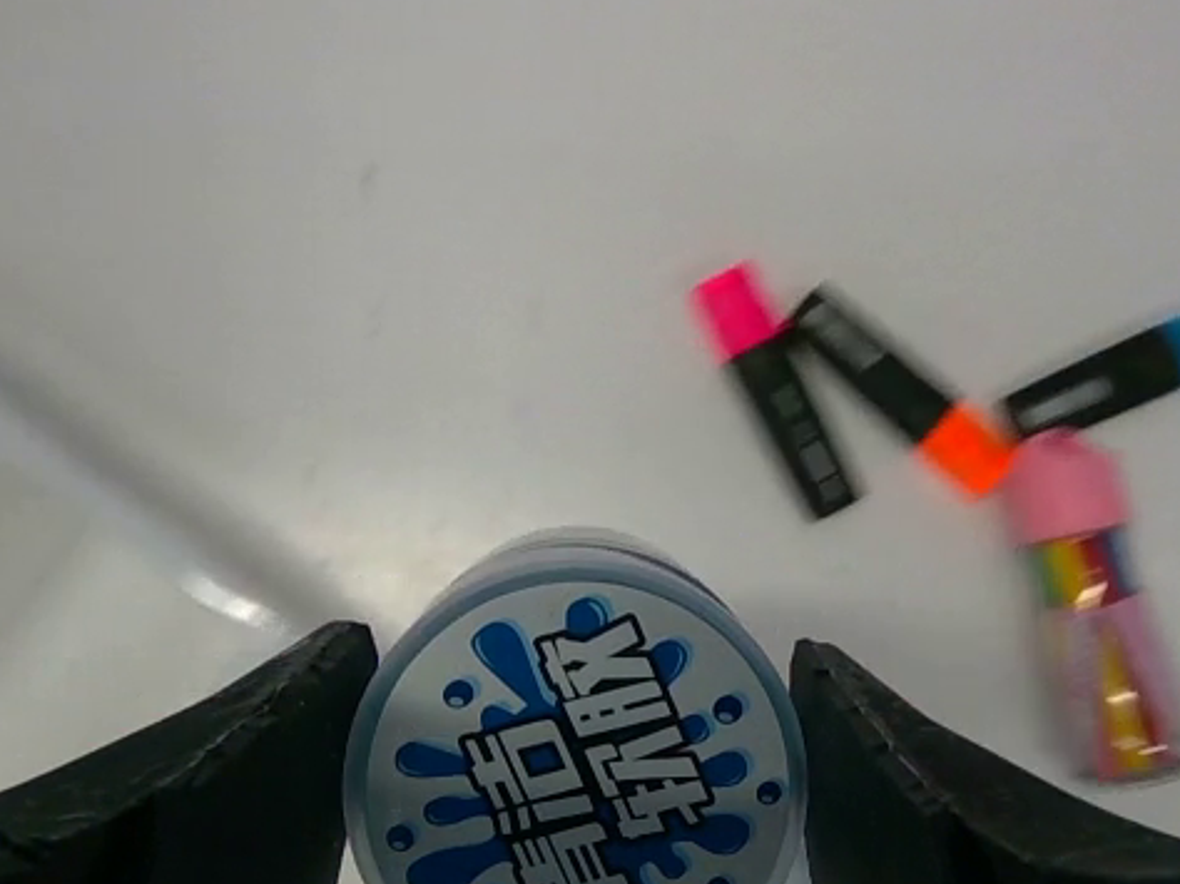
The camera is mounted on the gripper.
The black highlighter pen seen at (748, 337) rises 1.5 centimeters from the table.
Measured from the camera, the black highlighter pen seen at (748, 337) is 38.5 centimeters away.
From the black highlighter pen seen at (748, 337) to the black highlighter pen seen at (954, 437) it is 9.0 centimeters.
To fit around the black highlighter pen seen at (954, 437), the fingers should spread 2.5 centimeters.
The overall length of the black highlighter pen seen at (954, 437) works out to 10.4 centimeters.
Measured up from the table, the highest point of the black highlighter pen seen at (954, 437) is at 1.5 centimeters.
